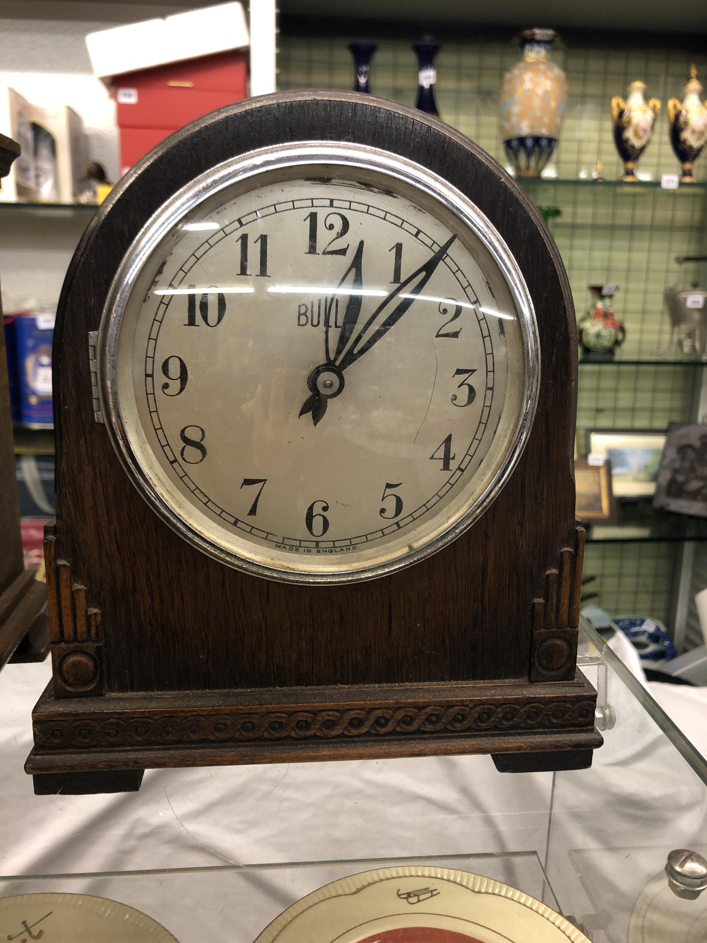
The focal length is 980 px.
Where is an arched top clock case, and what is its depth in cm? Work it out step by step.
Location: (262, 553)
Endpoints: (290, 756), (337, 96)
Span in the image = √((337 - 290)² + (756 - 96)²) = 662 px
Real span ≈ 21.9 cm
Distance from the camera = focal length × real span / span in the image = 980 × 21.9 / 662 = 32.4 cm
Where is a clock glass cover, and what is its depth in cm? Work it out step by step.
Location: (318, 361)
Endpoints: (99, 369), (536, 357)
Span in the image = √((536 - 99)² + (369 - 357)²) = 437 px
Real span ≈ 14.3 cm
Distance from the camera = focal length × real span / span in the image = 980 × 14.3 / 437 = 32.1 cm
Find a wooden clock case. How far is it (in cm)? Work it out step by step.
Location: (280, 638)
Endpoints: (280, 761), (360, 96)
Span in the image = √((360 - 280)² + (761 - 96)²) = 670 px
Real span ≈ 22.7 cm
Distance from the camera = focal length × real span / span in the image = 980 × 22.7 / 670 = 33.2 cm
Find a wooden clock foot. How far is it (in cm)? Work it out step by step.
Location: (87, 782)
Endpoints: (34, 785), (141, 779)
Span in the image = √((141 - 34)² + (785 - 779)²) = 107 px
Real span ≈ 3.7 cm
Distance from the camera = focal length × real span / span in the image = 980 × 3.7 / 107 = 33.9 cm
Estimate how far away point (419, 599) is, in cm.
33.6
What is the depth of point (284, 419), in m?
0.320
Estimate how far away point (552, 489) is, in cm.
33.4
